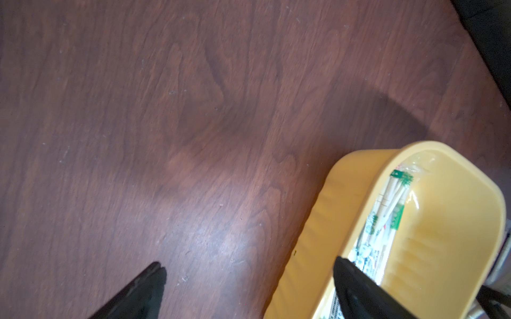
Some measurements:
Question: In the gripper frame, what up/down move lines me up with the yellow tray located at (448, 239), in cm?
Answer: 6.3 down

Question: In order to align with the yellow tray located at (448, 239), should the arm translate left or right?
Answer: right

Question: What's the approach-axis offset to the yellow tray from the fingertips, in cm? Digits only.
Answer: 6.7

